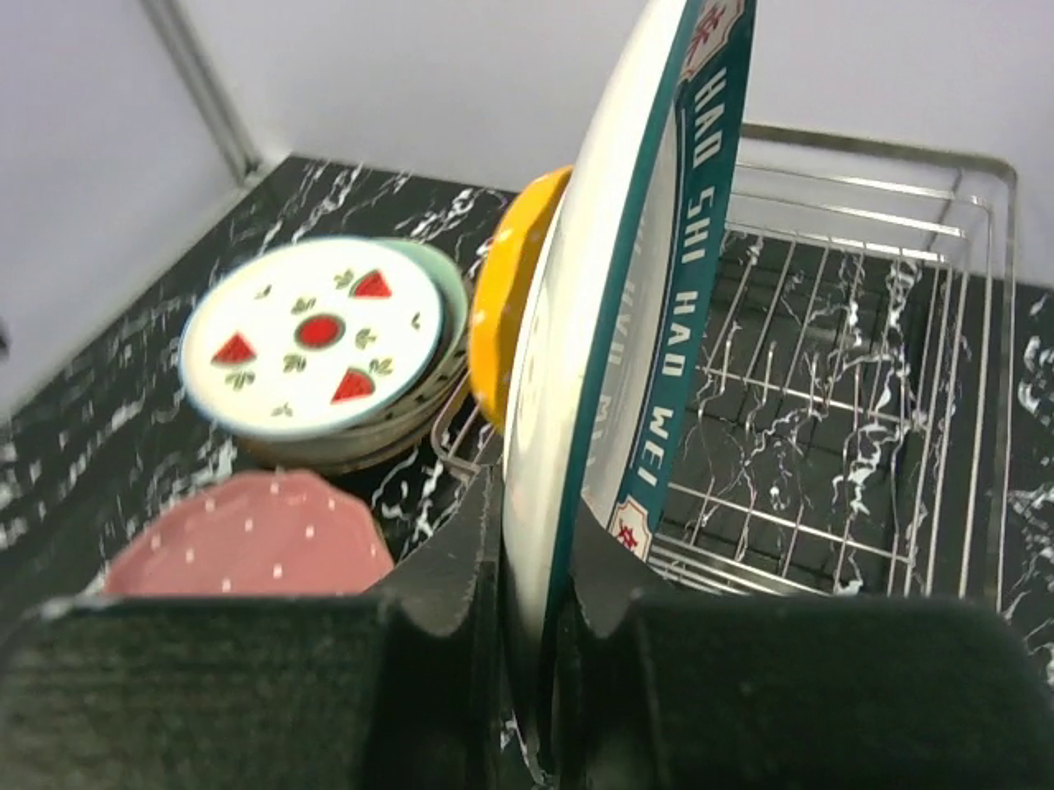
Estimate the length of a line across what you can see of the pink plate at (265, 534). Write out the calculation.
Actual span: about 16.8 cm
Edge pixels: (138, 535), (379, 533)
Span in pixels = sqrt((379 - 138)^2 + (535 - 533)^2) = 241 px
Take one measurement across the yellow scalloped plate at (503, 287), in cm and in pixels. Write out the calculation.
Actual span: about 13.5 cm
Edge pixels: (478, 403), (536, 180)
Span in pixels = sqrt((536 - 478)^2 + (403 - 180)^2) = 230 px
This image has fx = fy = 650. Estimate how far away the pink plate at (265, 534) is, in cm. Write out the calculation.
Depth = focal length * actual span / span in pixels = 650 * 16.8 / 241 = 45.3 cm
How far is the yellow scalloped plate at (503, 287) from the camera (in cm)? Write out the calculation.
Depth = focal length * actual span / span in pixels = 650 * 13.5 / 230 = 38.2 cm
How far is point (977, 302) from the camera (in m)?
0.554
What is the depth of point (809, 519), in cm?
45.0
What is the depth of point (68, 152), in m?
0.660
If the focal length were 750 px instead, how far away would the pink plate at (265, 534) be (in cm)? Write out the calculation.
Depth = focal length * actual span / span in pixels = 750 * 16.8 / 241 = 52.3 cm
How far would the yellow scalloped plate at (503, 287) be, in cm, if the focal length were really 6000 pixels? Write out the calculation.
Depth = focal length * actual span / span in pixels = 6000 * 13.5 / 230 = 352.2 cm
